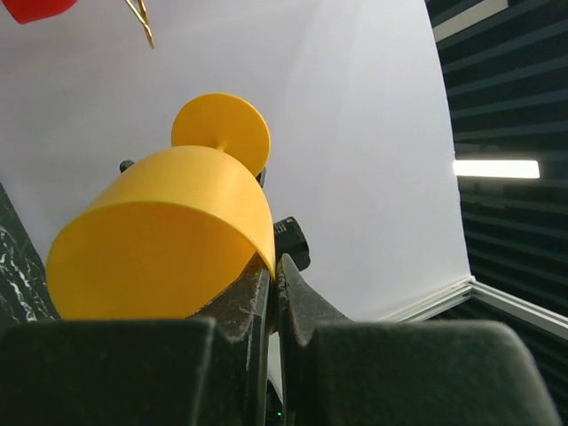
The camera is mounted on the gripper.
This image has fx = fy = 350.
<question>Camera distance of the point at (46, 248)?</question>
<answer>67.4 cm</answer>
<question>Determine whether the point at (289, 297) or the point at (319, 57) is closer to the camera.</question>
<answer>The point at (289, 297)</answer>
<question>Compute the depth of the point at (293, 247) in camera coordinates.</question>
<answer>44.0 cm</answer>
<question>checking depth order, the point at (206, 139) or the point at (37, 173) nearer the camera?</question>
<answer>The point at (206, 139)</answer>
<question>How far is the point at (36, 303) from where the picture was taken?</question>
<answer>58.7 cm</answer>
